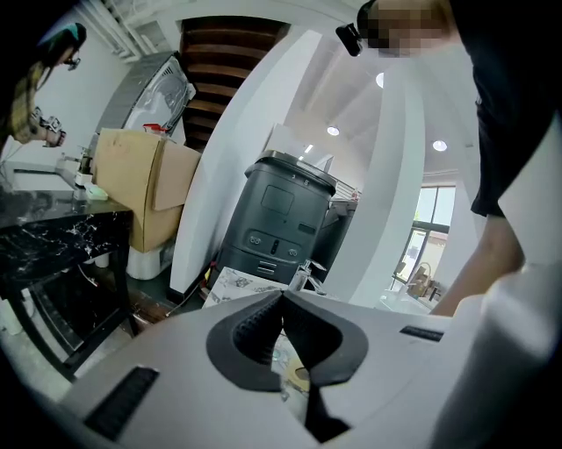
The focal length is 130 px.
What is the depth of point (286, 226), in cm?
72.9
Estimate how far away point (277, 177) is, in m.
0.683
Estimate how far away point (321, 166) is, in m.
5.385
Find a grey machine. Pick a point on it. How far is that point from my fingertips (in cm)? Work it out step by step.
Where the fingertips would meet: at (289, 287), depth ≈ 11.0 cm
Grey machine: at (282, 219), depth ≈ 71.9 cm
Ahead = object depth - fingertip depth = 71.9 - 11.0 = 60.9 cm
Right of the fingertips ≈ 0.1 cm
Down from the fingertips ≈ -8.9 cm
Straight-line distance = sqrt(ahead^2 + right^2 + down^2) = sqrt(60.9^2 + 0.1^2 + (-8.9)^2) = 61.5 cm
